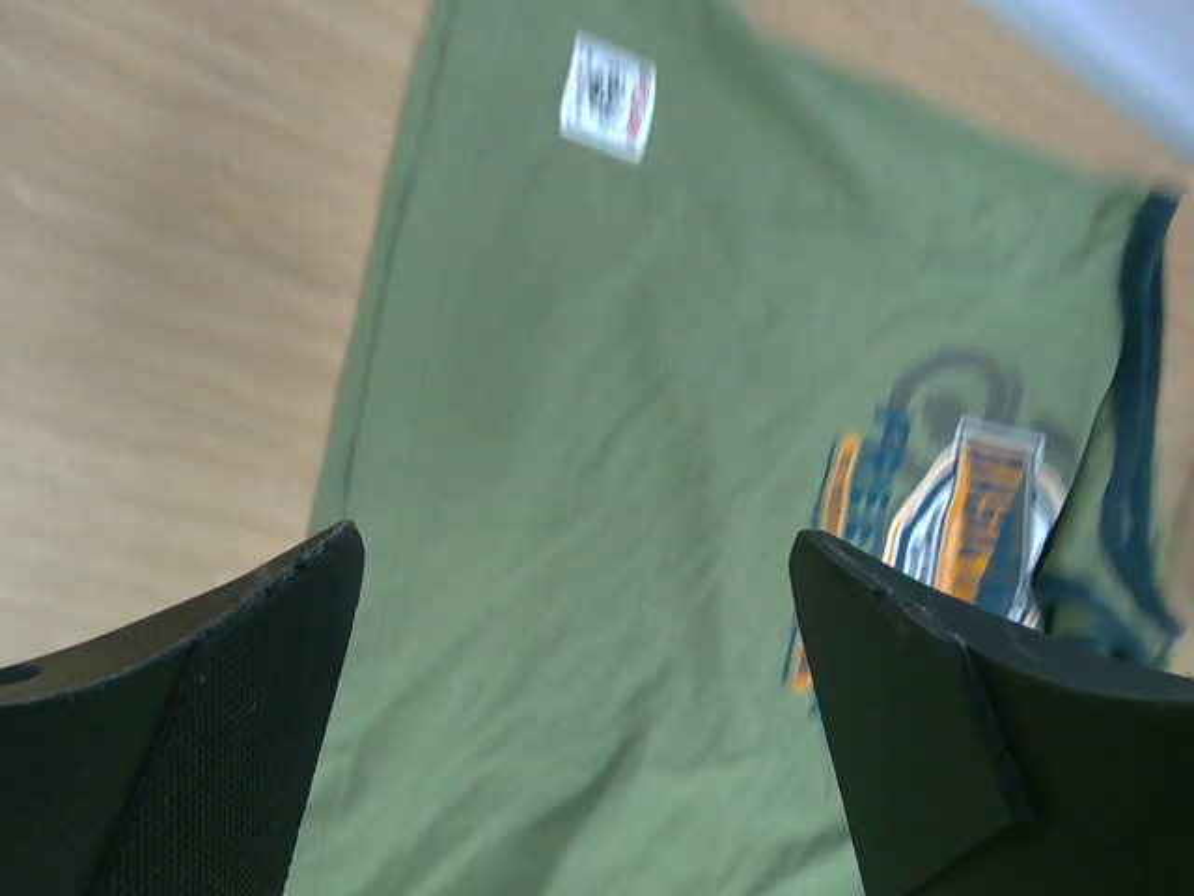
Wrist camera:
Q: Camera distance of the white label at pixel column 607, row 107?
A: Approx. 13.1 inches
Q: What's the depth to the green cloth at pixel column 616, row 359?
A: Approx. 13.6 inches
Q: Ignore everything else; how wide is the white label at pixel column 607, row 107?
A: Approx. 1.7 inches
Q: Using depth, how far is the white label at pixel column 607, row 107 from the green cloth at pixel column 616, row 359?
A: Approx. 4.5 inches
